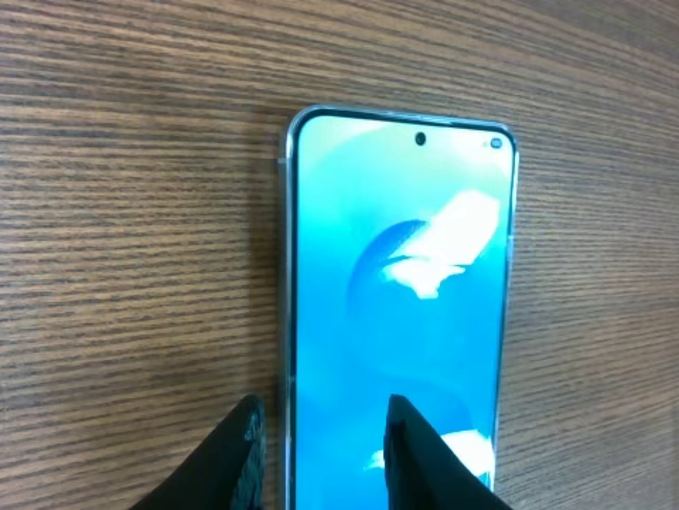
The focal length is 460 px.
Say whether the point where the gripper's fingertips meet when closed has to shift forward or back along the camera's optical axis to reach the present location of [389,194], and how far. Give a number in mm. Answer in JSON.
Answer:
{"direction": "forward", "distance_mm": 18}

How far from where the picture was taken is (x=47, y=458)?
0.302ft

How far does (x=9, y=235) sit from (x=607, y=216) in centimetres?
18.6

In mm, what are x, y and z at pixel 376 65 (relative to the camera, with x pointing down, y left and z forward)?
(-48, -10, 118)

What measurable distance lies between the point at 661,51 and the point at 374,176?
0.481ft

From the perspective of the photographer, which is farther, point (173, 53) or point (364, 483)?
point (364, 483)

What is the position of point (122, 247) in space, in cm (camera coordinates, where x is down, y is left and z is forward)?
(-0.2, 4.5, 9.4)

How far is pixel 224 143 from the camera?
0.334 ft

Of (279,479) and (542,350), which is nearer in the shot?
(279,479)

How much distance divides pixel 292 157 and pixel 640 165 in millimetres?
151

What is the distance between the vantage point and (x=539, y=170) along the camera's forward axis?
15.2 cm

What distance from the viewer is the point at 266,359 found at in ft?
0.370

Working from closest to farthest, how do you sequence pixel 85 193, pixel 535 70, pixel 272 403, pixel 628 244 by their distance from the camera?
pixel 85 193
pixel 272 403
pixel 535 70
pixel 628 244

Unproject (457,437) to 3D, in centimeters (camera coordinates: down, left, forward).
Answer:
(5.3, -3.5, 13.5)

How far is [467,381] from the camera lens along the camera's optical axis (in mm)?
134

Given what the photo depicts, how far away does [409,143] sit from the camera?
0.373 ft

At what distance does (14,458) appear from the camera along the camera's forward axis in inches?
3.52

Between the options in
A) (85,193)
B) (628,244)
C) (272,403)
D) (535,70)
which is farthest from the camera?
(628,244)

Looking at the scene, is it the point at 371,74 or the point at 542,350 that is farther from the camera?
the point at 542,350

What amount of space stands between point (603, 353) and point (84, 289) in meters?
0.185

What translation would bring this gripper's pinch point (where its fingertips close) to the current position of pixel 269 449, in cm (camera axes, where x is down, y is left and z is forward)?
(1.5, 1.5, 2.0)

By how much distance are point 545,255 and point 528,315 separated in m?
0.021

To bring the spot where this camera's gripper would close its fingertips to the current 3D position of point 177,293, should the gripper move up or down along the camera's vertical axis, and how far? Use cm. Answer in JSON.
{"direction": "up", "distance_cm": 2.5}

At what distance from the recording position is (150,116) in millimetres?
94

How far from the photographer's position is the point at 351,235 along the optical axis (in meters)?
0.109

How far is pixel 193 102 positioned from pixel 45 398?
0.068m

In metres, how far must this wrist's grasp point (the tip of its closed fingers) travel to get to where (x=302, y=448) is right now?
0.020
